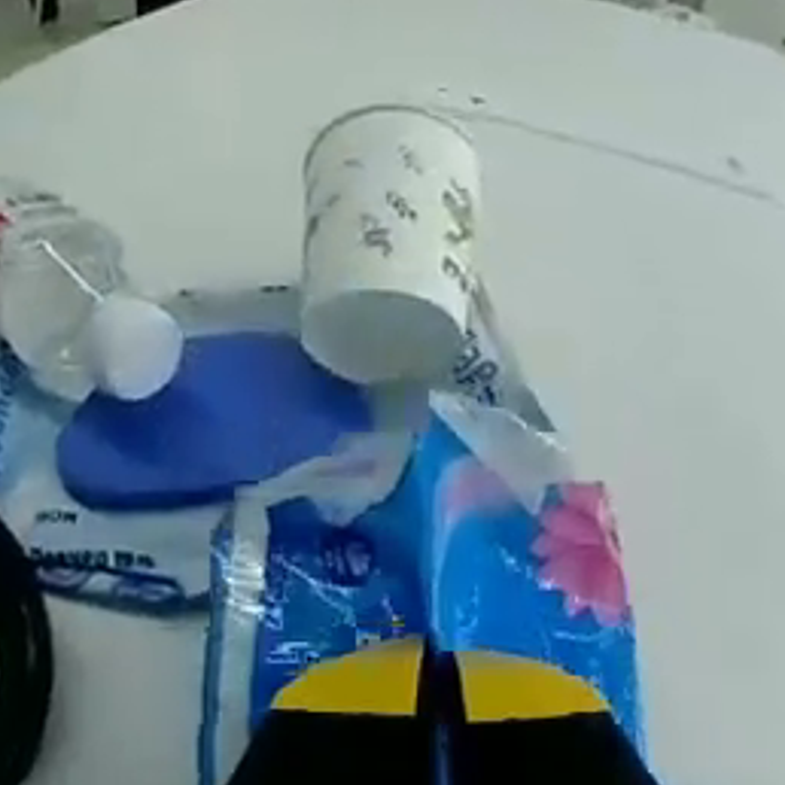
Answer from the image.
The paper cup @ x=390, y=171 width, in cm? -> 5.5 centimetres.
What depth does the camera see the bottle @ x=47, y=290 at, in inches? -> 7.8 inches.
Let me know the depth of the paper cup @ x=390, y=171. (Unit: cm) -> 20.7 centimetres.
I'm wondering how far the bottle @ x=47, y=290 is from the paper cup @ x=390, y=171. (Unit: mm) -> 130 millimetres.
